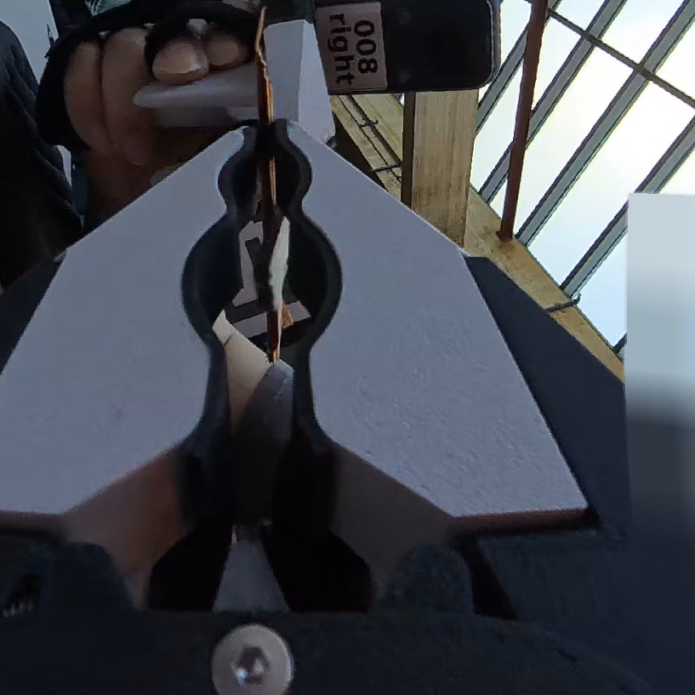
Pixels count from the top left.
In the actual world, the point at (1, 83) is how far from the point at (449, 403)? Write numbers in words. Answer: Twenty-four centimetres
Need depth of the point at (1, 83) from the camera. Write numbers in words. Answer: Twenty-four centimetres
I'd like the distance from the camera to the point at (68, 674). Write numbers in words. Answer: Five centimetres
For this image, determine the depth of the point at (223, 615). Write numbers in words. Answer: Six centimetres
Tell me the distance from the camera to the point at (548, 574). Write numbers in words. Answer: Seven centimetres
At what distance from the camera does the point at (449, 403) appear? Write numbers in words. Answer: Eight centimetres
Does the point at (59, 405) sit beyond the 3 centimetres mark from the camera? (yes/no) Answer: Yes
